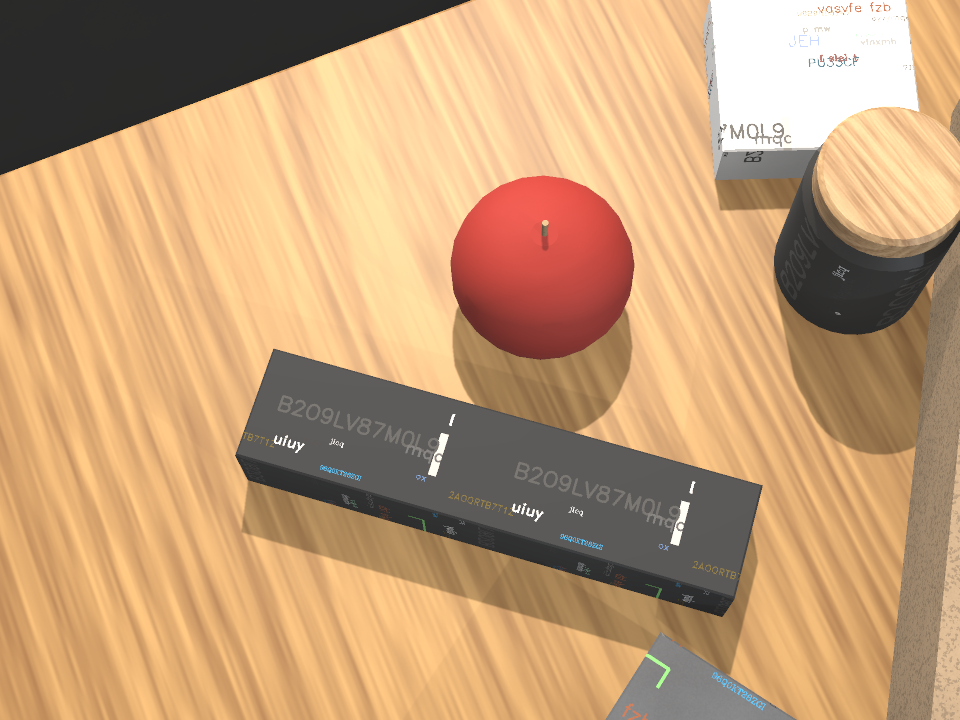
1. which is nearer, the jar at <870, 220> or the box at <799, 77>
the jar
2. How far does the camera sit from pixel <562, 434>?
0.656 metres
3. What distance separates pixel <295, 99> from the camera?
0.749 metres
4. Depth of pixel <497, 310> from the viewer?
0.657 metres
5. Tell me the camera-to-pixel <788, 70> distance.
0.719 metres
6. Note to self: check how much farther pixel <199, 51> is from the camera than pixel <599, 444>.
0.709 metres
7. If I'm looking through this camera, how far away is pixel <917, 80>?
0.750 metres
